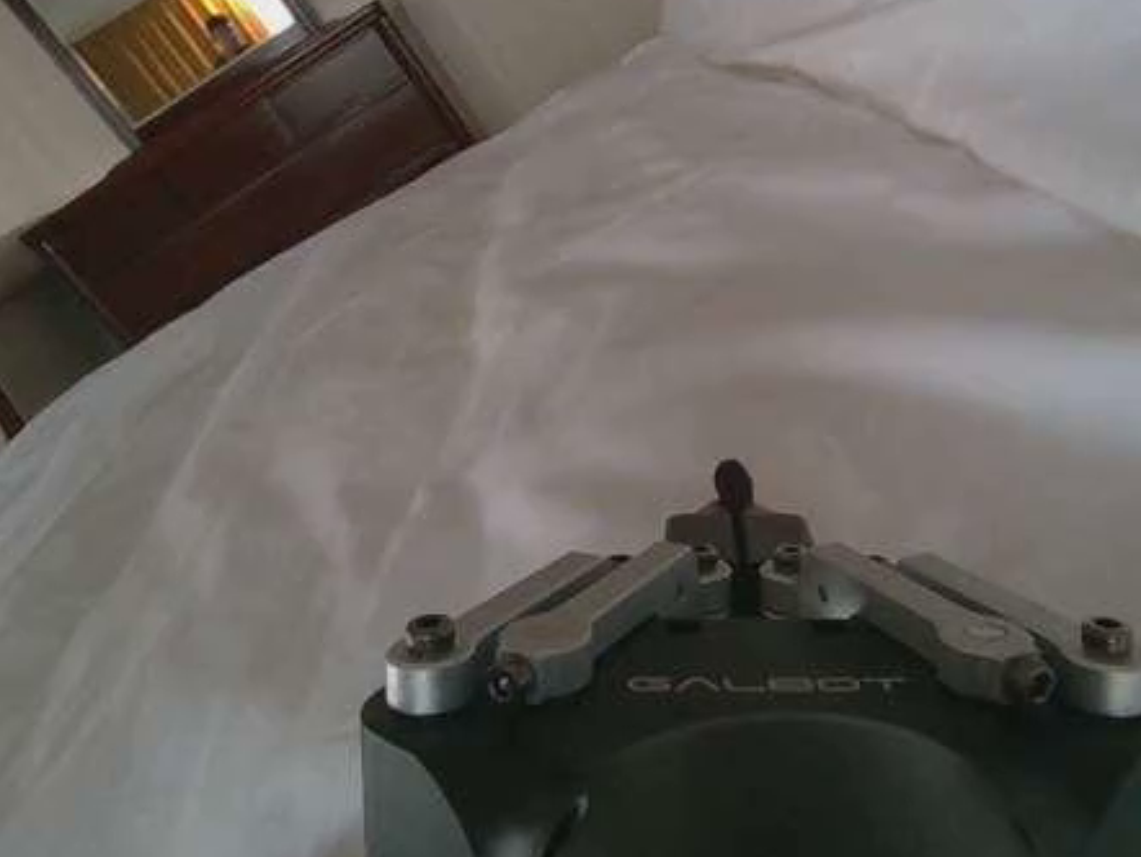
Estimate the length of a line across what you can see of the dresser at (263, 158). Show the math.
True span ≈ 119.5 cm
Edges: (65, 275), (435, 59)
Span in the image = √((435 − 65)² + (275 − 59)²) = 428 px
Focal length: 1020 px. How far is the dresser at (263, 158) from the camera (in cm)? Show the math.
Depth = focal length × true span / span in the image = 1020 × 119.5 / 428 = 284.8 cm
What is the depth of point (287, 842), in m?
0.33
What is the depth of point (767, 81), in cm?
78.7
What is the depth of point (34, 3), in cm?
295.6
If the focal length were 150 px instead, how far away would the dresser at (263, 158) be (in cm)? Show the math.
Depth = focal length × true span / span in the image = 150 × 119.5 / 428 = 41.9 cm
